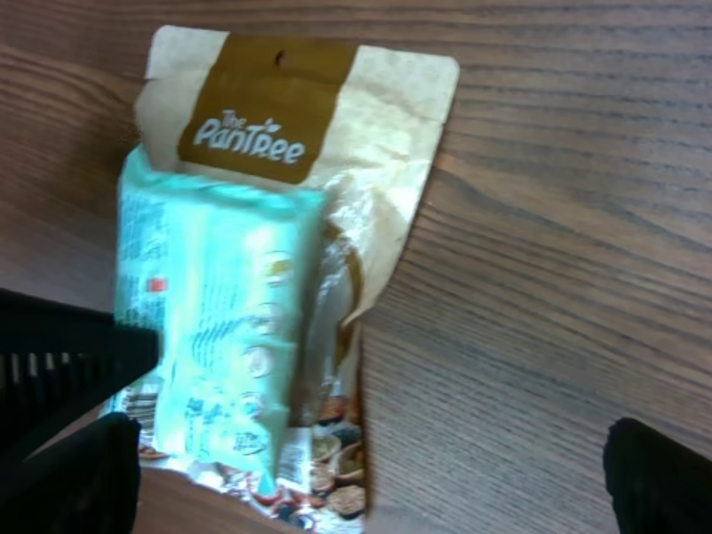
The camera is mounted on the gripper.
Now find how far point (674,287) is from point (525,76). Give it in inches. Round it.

4 inches

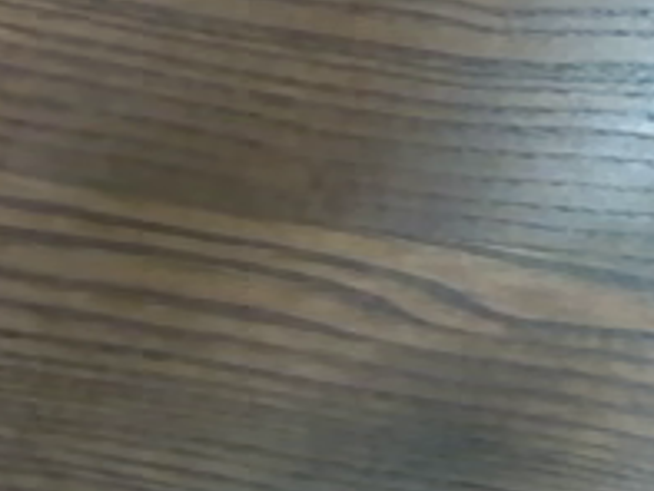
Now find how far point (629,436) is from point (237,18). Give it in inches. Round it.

5 inches

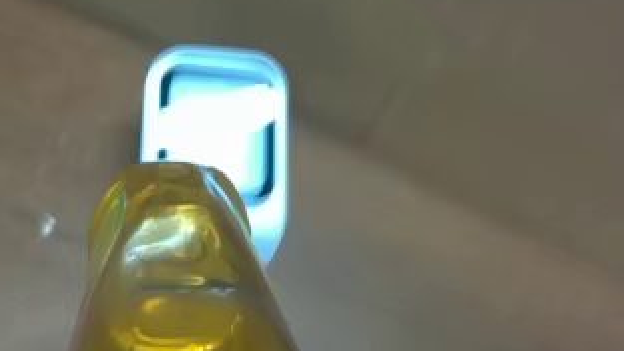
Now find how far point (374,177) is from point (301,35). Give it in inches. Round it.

5 inches

